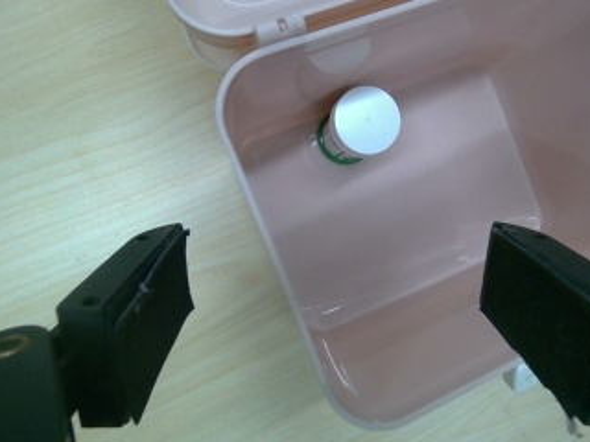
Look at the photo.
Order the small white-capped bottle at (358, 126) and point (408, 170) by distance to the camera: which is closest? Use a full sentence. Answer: Between the small white-capped bottle at (358, 126) and point (408, 170), the one closer to the camera is the small white-capped bottle at (358, 126).
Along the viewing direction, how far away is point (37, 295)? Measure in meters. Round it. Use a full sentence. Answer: In camera coordinates, point (37, 295) has a depth of 0.26 m.
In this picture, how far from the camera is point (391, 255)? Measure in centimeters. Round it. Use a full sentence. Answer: From where the picture was taken, point (391, 255) is about 29 cm away.
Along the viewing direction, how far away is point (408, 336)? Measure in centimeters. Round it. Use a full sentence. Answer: Point (408, 336) is at a depth of 23 cm.
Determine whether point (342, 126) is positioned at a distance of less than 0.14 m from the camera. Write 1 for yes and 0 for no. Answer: 0
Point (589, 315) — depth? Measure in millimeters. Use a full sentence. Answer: Measured from the camera, point (589, 315) is 67 mm away.
